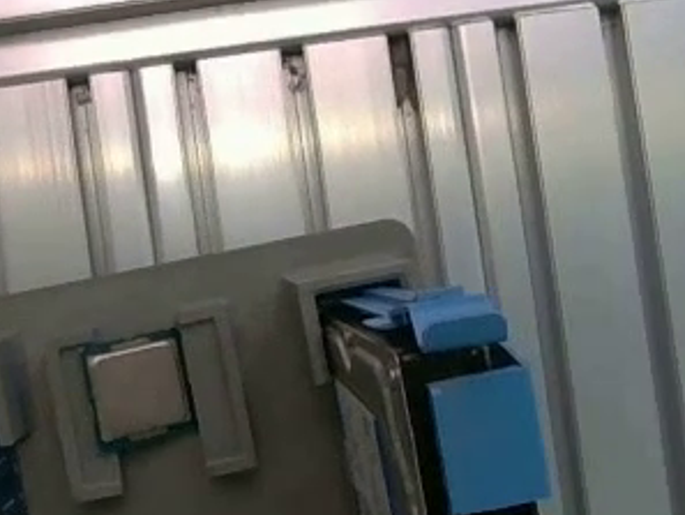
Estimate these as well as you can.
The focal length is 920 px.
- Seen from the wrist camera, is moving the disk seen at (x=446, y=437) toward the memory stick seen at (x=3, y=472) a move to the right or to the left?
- left
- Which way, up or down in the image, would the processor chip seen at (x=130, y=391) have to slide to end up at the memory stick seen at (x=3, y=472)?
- down
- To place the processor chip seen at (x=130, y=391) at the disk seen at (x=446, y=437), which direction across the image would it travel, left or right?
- right
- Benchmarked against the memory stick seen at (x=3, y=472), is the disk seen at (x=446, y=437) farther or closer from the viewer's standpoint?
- closer
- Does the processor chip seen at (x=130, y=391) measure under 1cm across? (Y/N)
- N
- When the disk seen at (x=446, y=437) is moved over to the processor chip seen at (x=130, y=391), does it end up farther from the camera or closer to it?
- farther
